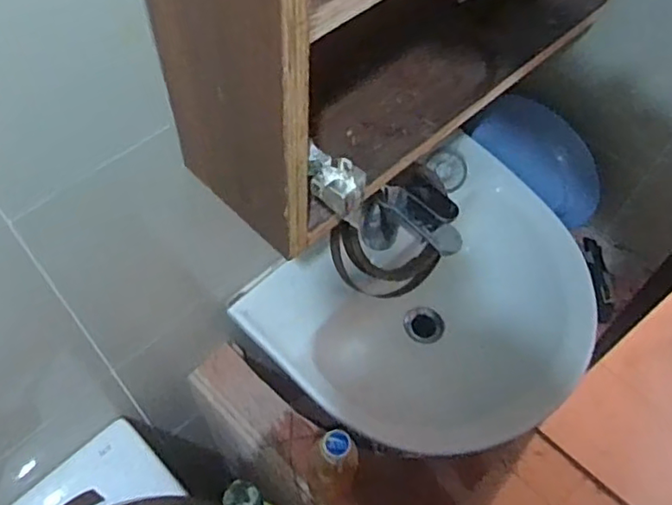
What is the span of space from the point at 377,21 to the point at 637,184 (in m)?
0.521

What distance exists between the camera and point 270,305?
2.643ft

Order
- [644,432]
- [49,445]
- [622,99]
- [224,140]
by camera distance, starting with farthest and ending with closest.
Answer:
[644,432], [622,99], [49,445], [224,140]

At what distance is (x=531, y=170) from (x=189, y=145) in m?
0.580

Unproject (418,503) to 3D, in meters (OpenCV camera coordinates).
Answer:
(0.106, 0.322, 0.778)

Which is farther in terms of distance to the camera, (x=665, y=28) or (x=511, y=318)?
(x=511, y=318)

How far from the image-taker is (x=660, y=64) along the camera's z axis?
31.71 inches

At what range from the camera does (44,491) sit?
2.428 ft

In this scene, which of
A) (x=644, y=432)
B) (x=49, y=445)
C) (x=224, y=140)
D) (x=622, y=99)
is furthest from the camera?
(x=644, y=432)

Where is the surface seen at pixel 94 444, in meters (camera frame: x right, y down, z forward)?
(-0.306, 0.244, 0.769)

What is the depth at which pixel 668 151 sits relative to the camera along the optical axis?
0.859m

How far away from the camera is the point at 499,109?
928 millimetres

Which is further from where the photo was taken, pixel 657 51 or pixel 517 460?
pixel 517 460

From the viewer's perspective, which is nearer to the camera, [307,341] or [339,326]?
[307,341]

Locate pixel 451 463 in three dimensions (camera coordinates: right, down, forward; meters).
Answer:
(0.151, 0.276, 0.797)

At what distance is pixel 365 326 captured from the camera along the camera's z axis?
36.76 inches

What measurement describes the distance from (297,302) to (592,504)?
1067 millimetres

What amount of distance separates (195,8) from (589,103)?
0.735 metres

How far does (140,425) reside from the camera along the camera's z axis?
78.9cm

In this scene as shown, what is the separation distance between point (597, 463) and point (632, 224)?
78.4 centimetres

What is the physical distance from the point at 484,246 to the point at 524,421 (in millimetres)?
271

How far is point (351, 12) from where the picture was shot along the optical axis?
1.146 feet

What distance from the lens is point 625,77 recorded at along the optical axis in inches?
33.84
